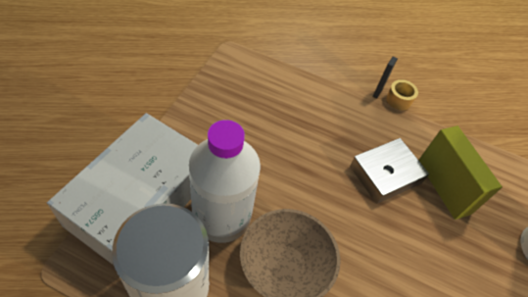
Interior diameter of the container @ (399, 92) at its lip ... 0.027 m
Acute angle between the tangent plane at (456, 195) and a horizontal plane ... 90 deg
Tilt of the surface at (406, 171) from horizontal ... 0 deg
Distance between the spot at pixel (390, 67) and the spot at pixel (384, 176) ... 0.147 m
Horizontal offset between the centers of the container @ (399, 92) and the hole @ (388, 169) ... 0.136 m
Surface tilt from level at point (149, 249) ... 0 deg
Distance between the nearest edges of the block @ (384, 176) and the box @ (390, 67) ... 0.083 m
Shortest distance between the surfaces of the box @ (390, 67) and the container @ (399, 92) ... 0.008 m
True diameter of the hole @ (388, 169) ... 0.014 m
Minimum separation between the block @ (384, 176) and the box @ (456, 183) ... 0.011 m
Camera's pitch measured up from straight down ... 36 deg
